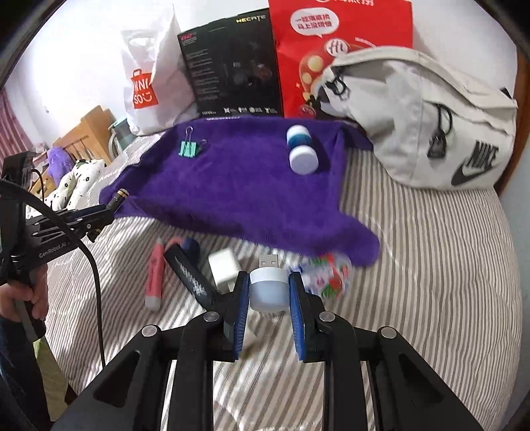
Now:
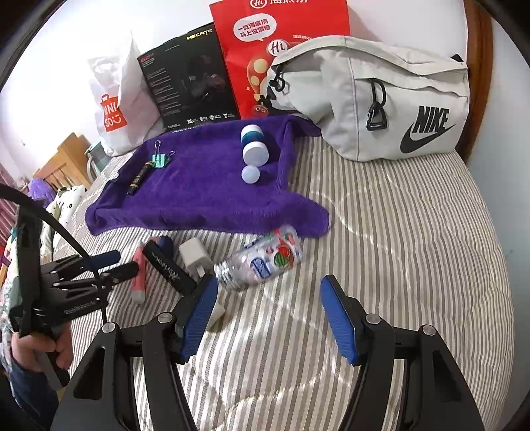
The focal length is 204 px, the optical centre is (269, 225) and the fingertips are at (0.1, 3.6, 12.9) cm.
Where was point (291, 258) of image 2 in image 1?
[338, 290]
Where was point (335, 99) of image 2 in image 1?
[399, 117]
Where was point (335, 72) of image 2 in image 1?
[405, 88]
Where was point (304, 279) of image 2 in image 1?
[346, 312]
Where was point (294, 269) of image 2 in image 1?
[337, 300]
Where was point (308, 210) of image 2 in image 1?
[360, 237]
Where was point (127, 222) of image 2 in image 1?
[147, 212]
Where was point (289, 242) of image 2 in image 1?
[341, 274]
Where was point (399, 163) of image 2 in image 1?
[445, 195]
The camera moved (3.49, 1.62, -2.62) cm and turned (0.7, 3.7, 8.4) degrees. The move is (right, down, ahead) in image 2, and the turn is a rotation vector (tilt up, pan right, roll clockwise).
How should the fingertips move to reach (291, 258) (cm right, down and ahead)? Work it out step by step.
Match in image 1: (338, 290)
Lens distortion: too large to triangulate
Estimated depth: about 18.3 cm
Right of the camera = (x - centre x) * depth / focal length = (291 - 269) * 18.3 / 204 = 2.0 cm
Down from the camera = (y - centre y) * depth / focal length = (258 - 225) * 18.3 / 204 = 3.0 cm
From the fingertips = (right, down, depth) - fingertips = (2.0, 3.0, 18.3) - (0.1, 3.6, 12.9) = (1.9, -0.6, 5.4) cm
Between the fingers? no
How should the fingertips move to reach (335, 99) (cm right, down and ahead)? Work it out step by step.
Match in image 1: (399, 117)
Lens distortion: too large to triangulate
Estimated depth: about 20.8 cm
Right of the camera: about 8.1 cm
Down from the camera: about -15.6 cm
From the fingertips = (right, down, depth) - fingertips = (8.1, -15.6, 20.8) - (0.1, 3.6, 12.9) = (8.0, -19.2, 7.9) cm
Between the fingers? no
